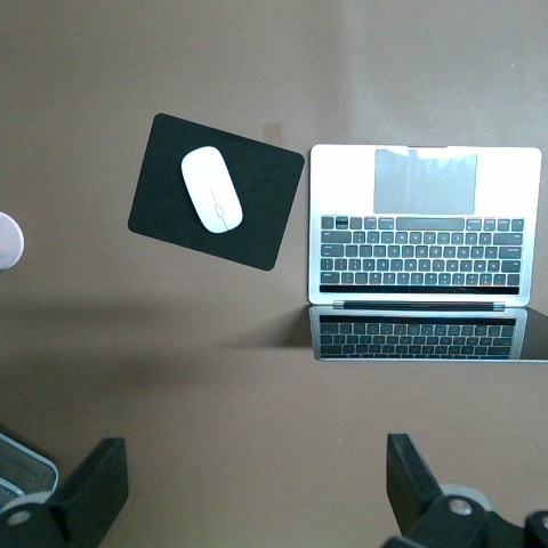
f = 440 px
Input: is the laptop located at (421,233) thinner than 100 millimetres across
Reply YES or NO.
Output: NO.
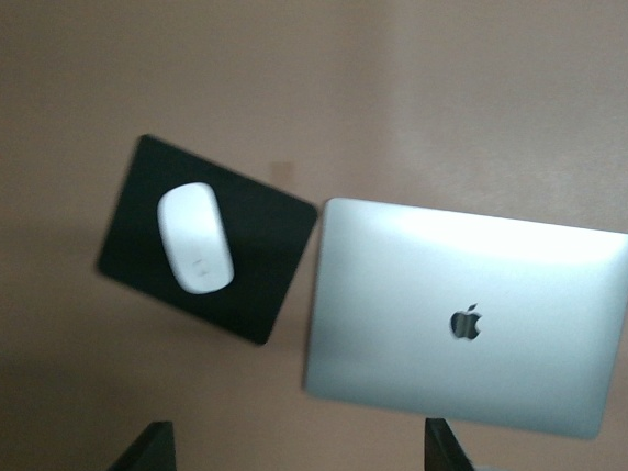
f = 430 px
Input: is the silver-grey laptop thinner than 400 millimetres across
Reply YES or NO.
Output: YES.
